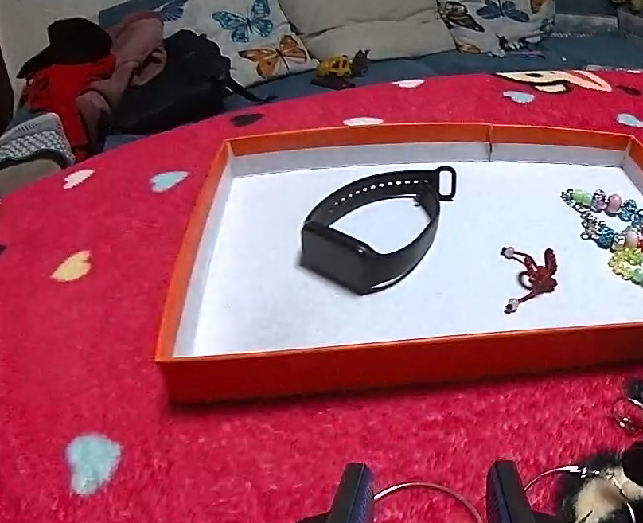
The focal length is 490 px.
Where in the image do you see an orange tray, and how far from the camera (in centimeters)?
(461, 362), 18.7 centimeters

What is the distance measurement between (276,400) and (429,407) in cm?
6.5

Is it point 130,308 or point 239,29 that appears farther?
point 239,29

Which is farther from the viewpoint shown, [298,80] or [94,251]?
[298,80]

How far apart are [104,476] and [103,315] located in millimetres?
104

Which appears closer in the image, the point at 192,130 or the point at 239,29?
the point at 192,130

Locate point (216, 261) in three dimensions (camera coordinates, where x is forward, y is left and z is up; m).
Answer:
(0.275, 0.060, 0.001)

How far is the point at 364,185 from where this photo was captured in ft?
0.966

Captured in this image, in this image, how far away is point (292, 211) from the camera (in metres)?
0.304

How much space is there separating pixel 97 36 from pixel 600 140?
4.748ft

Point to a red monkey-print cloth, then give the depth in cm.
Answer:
(72, 353), 24.5 cm

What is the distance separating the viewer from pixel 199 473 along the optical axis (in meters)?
0.181

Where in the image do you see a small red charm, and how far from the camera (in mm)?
(533, 277), 238 mm

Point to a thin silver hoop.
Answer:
(457, 504)

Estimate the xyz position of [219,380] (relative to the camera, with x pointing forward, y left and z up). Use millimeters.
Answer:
(192, 43, -46)

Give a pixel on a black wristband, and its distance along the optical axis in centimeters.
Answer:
(374, 229), 28.2 centimeters

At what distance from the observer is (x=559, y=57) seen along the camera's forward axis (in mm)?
1585

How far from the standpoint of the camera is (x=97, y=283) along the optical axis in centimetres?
28.8

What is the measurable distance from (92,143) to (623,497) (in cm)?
140.1

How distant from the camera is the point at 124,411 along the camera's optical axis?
8.28 inches

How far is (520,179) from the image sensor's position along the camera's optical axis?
313mm

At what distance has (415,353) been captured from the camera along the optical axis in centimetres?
18.2
